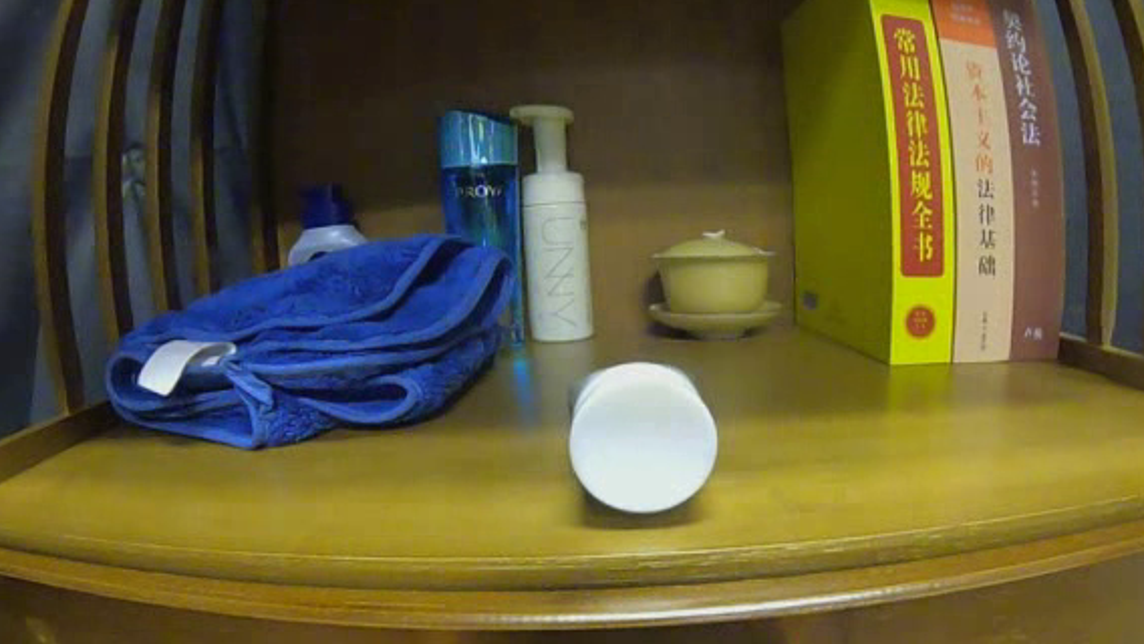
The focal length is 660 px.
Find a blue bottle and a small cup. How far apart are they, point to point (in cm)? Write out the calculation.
Blue bottle: at (476, 141), depth: about 39.3 cm
Small cup: at (637, 407), depth: about 16.4 cm
Gap across the image: about 22.9 cm
Depth gap = 39.3 - 16.4 = 22.9 cm
Distance = sqrt(gap across the image^2 + depth gap^2) = sqrt(22.9^2 + 22.9^2) = 32.4 cm
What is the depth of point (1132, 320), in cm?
28.8
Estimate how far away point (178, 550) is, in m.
0.159
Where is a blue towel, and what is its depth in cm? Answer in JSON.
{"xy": [369, 327], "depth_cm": 26.2}
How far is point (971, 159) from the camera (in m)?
0.304
